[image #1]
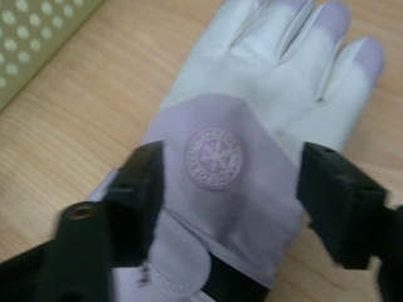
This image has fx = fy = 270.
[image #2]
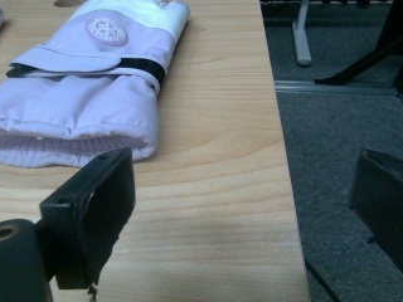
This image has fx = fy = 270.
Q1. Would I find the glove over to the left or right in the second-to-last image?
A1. Right.

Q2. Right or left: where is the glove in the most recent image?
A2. Left.

